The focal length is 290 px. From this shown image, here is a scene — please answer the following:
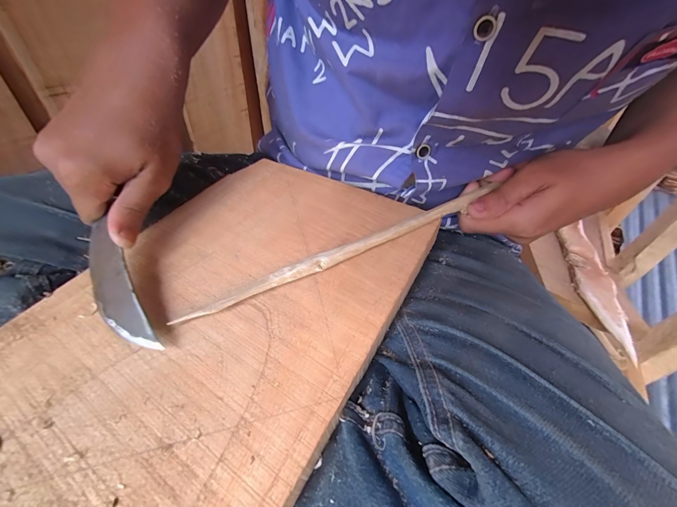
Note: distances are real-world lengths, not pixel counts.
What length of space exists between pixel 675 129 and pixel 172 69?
37.6cm

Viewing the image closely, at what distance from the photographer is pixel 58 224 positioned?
22.5cm

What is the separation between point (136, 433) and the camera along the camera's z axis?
0.463 feet

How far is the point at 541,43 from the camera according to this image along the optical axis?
0.157 metres

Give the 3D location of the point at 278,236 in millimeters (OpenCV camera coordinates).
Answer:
(-47, -13, 226)

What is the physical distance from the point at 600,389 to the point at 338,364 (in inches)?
5.04

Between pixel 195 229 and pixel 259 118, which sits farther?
pixel 259 118

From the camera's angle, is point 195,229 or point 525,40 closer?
point 525,40

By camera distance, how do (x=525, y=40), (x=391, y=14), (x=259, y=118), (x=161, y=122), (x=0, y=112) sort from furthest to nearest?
(x=259, y=118) > (x=0, y=112) > (x=161, y=122) > (x=391, y=14) > (x=525, y=40)

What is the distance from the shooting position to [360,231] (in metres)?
0.229

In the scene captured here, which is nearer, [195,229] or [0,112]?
[195,229]

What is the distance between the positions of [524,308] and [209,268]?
0.215m

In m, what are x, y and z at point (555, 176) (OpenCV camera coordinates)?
(0.160, -0.057, 0.215)

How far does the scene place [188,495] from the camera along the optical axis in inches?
4.94

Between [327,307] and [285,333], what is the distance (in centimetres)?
3.0

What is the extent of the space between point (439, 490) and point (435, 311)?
9.6cm

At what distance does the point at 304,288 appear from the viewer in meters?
0.194

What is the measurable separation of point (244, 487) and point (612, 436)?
0.155 meters

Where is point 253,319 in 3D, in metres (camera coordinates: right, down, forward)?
(-0.053, 0.041, 0.180)

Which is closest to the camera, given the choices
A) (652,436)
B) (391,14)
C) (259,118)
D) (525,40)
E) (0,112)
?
(652,436)

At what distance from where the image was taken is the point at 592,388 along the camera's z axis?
14.1cm

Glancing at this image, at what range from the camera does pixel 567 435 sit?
117 mm

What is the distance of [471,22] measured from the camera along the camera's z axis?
0.539 feet
